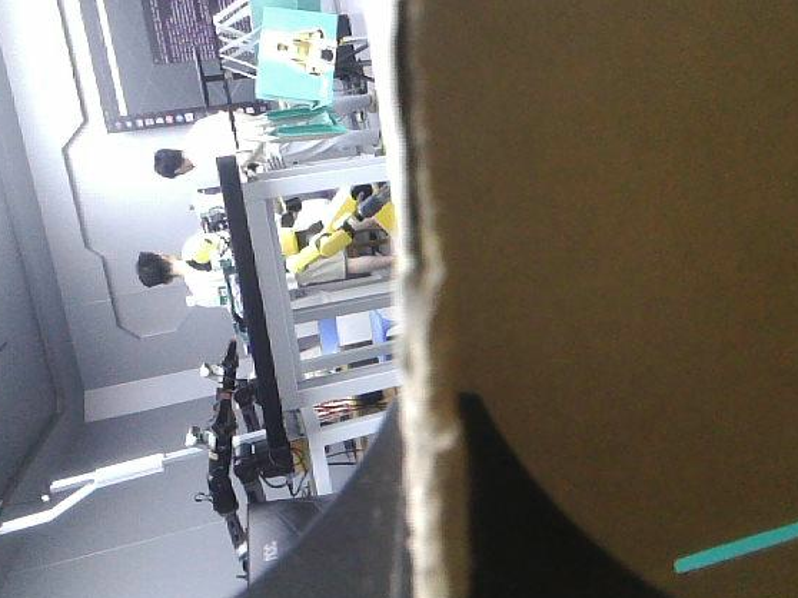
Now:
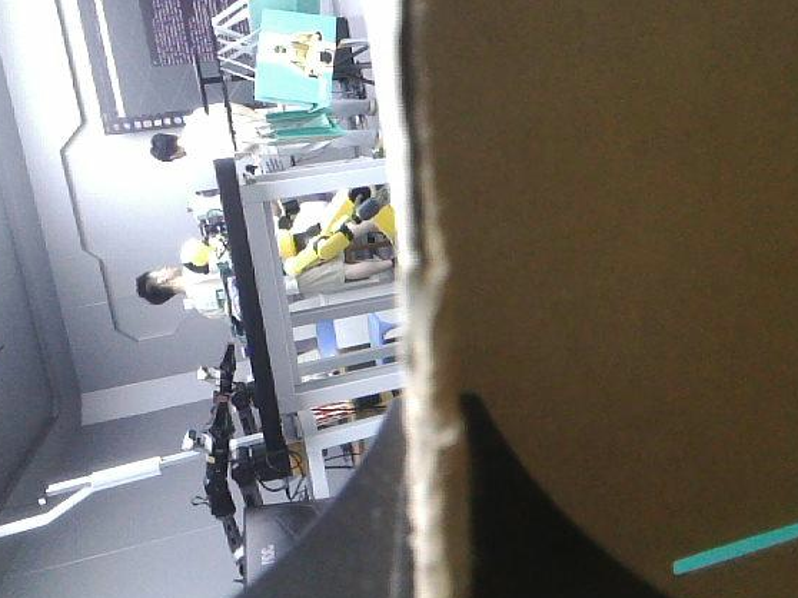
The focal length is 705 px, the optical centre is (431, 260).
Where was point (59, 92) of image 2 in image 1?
[61, 90]
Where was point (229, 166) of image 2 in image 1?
[231, 164]
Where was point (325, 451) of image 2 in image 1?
[327, 447]
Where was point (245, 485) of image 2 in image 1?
[248, 482]
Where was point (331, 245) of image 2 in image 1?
[333, 242]
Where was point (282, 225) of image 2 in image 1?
[284, 222]
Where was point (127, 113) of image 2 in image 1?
[129, 112]
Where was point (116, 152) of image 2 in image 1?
[118, 149]
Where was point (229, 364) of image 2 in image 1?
[232, 361]
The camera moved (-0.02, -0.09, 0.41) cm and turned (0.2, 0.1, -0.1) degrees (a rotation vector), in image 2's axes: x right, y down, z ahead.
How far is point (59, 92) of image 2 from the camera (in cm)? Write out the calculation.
Same point in image 1: (61, 90)
Lens distortion: small
Corrected for the turn = (61, 90) rotated by (-0.2, -0.1, 0.1) degrees = (60, 92)
Disparity in x = 60 - 59 = 1 px, too small to triangulate
Depth ≈ 467.5 cm
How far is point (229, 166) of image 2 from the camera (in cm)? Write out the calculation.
Same point in image 1: (231, 164)
Lens distortion: small
Corrected for the turn = (231, 164) rotated by (-0.2, -0.1, 0.1) degrees = (230, 166)
Disparity in x = 230 - 229 = 1 px, too small to triangulate
Depth ≈ 172.5 cm
